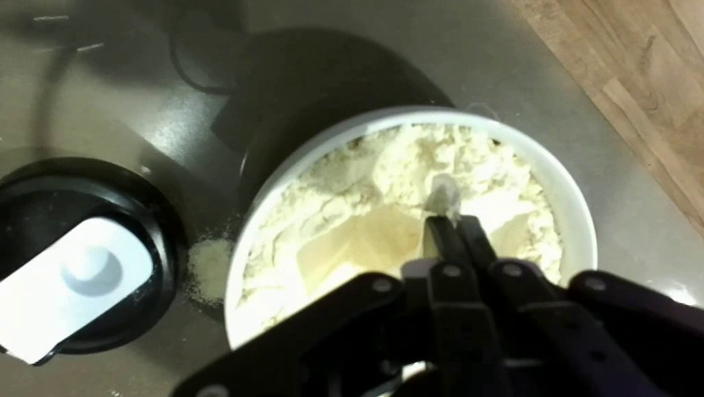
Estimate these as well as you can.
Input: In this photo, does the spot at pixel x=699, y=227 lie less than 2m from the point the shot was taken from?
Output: Yes
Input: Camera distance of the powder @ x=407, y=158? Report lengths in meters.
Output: 0.195m
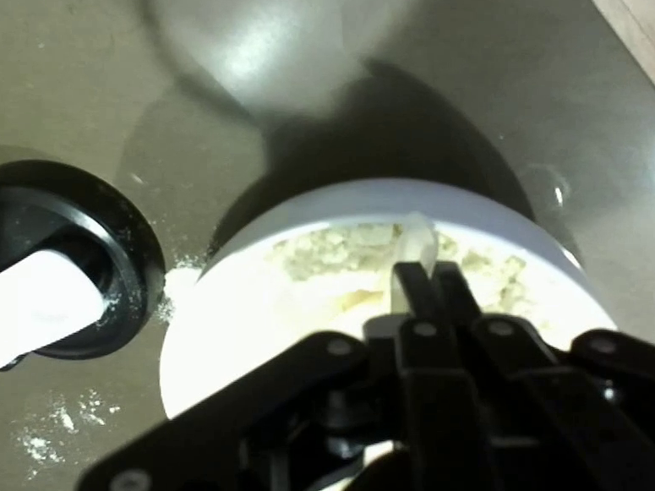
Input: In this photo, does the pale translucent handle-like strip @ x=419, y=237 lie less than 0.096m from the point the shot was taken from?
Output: No
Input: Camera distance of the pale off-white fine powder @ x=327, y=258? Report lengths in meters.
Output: 0.190m
